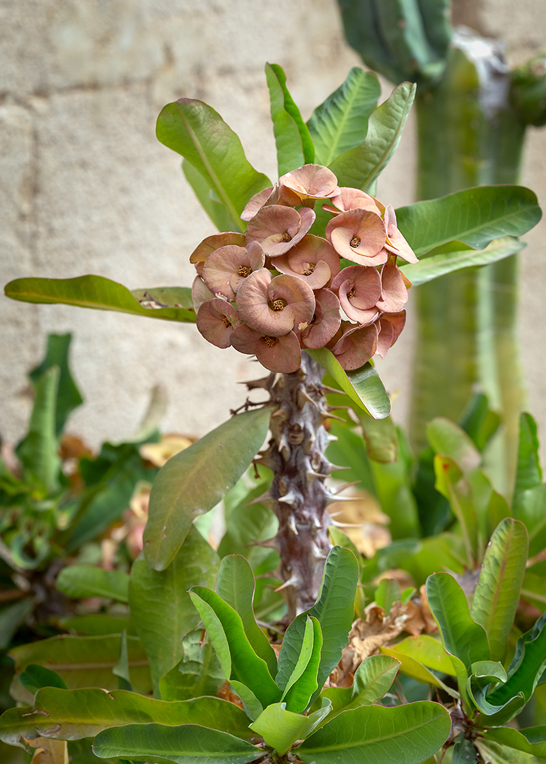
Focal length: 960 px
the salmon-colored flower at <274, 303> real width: 1.5 in
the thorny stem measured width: 1.3 in
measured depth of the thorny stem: 20.6 in
